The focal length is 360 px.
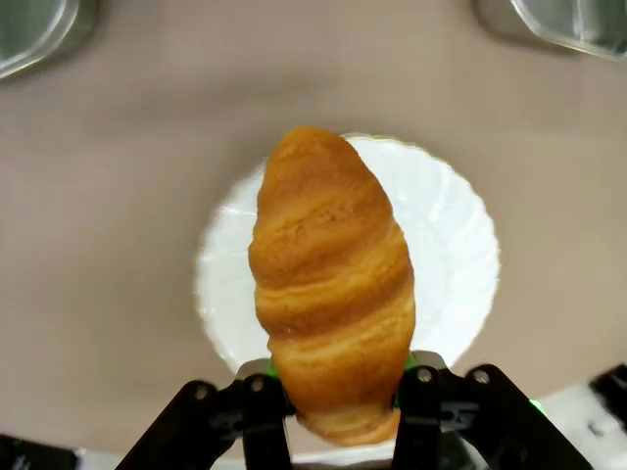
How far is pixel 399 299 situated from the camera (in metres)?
0.105

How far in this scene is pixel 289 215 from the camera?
9.9 centimetres

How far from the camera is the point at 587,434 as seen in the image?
1.290 feet

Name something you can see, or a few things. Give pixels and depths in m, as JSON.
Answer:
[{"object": "plate", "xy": [451, 246], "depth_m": 0.244}, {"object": "bread", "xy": [333, 284], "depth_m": 0.099}]

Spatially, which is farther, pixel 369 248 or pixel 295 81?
pixel 295 81

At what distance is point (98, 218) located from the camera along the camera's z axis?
0.221 meters

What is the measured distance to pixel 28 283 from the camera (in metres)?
0.234

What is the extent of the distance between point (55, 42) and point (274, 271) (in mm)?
181

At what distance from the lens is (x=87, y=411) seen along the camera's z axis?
0.294m

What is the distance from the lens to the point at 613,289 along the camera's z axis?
0.301m

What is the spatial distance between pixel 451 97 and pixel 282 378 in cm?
20.3

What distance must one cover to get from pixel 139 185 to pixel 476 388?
0.727ft

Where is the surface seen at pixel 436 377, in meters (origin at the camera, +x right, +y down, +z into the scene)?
(0.038, 0.042, 0.100)

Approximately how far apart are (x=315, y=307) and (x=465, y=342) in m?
0.230

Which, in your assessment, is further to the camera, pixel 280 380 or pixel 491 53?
pixel 491 53

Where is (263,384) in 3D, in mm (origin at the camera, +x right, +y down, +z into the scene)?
(-16, 45, 105)

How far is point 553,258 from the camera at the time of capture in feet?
0.892

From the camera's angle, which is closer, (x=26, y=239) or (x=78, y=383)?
(x=26, y=239)
